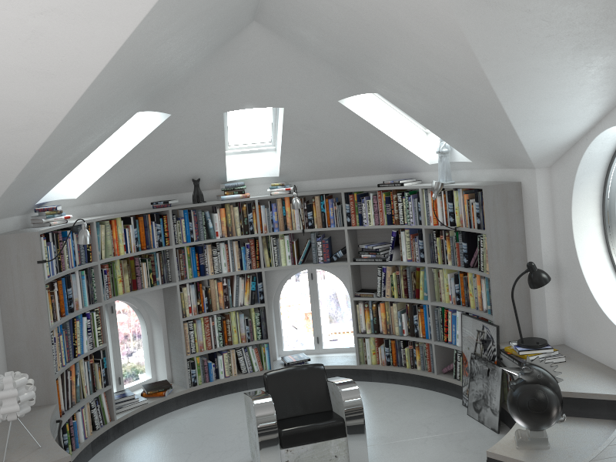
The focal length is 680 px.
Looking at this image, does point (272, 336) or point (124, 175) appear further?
point (272, 336)

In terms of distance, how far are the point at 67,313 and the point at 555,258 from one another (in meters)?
4.13

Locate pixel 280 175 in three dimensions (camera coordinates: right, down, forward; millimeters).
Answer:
(-301, -615, 7481)

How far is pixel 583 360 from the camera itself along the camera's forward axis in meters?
5.30

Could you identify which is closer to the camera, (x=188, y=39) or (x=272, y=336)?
(x=188, y=39)

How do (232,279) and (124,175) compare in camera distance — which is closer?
(124,175)

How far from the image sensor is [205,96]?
598 centimetres

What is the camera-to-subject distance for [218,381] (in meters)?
7.32

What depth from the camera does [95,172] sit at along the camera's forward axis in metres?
6.24

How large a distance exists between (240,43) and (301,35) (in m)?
0.67

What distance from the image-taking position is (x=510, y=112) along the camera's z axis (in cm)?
443

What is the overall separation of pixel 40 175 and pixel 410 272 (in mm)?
3716

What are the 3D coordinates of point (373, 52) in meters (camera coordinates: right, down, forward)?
(0.44, -1.21, 4.58)

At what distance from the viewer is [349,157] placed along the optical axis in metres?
7.10

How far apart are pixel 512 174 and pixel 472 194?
40 centimetres

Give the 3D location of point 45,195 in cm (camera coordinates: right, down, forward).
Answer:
(-228, -31, 594)

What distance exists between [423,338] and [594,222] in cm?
223

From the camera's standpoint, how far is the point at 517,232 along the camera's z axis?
19.3 feet

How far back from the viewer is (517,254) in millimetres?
5908

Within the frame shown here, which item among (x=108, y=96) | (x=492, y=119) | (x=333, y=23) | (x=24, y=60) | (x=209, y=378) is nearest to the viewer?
(x=24, y=60)

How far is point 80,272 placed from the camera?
20.2ft

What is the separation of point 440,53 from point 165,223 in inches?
154

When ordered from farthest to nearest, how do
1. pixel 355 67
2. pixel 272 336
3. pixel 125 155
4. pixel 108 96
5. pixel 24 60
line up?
pixel 272 336 → pixel 125 155 → pixel 355 67 → pixel 108 96 → pixel 24 60
